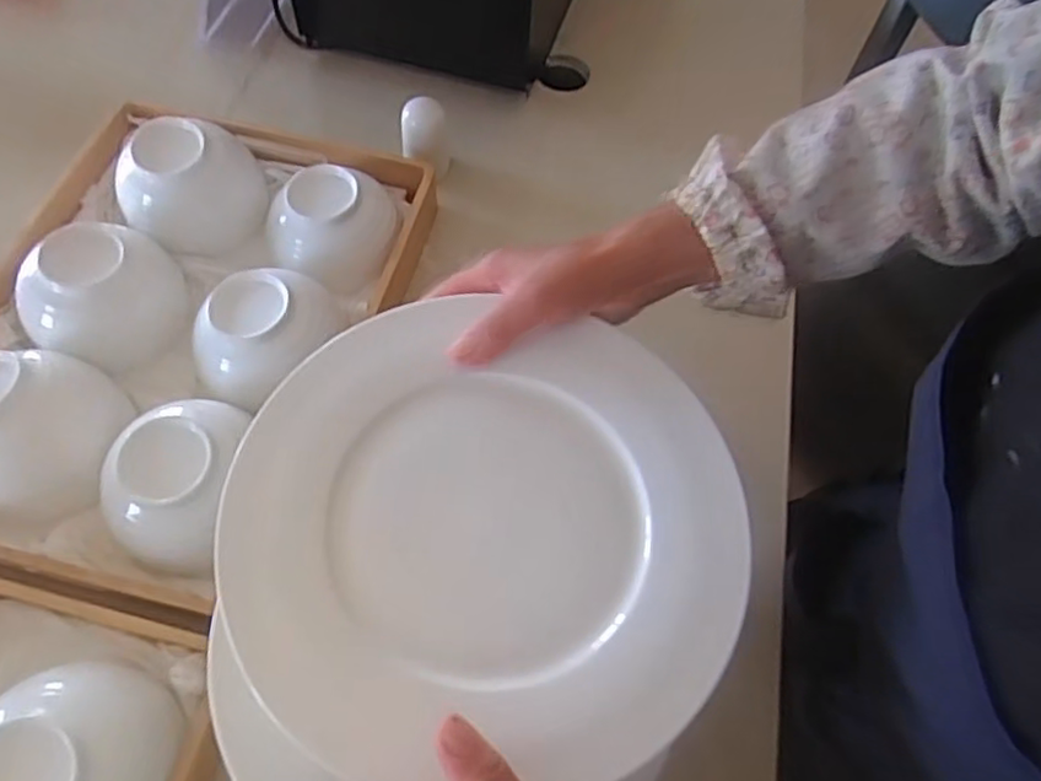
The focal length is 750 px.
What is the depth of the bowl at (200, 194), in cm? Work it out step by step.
Edges: (114, 187), (268, 188)
Actual span ~ 13.1 cm
Span in pixels = sqrt((268 - 114)**2 + (188 - 187)**2) = 154 px
Depth = focal length * actual span / span in pixels = 750 * 13.1 / 154 = 63.8 cm
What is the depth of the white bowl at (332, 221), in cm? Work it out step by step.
Edges: (274, 197), (390, 252)
Actual span ~ 10.6 cm
Span in pixels = sqrt((390 - 274)**2 + (252 - 197)**2) = 128 px
Depth = focal length * actual span / span in pixels = 750 * 10.6 / 128 = 62.1 cm
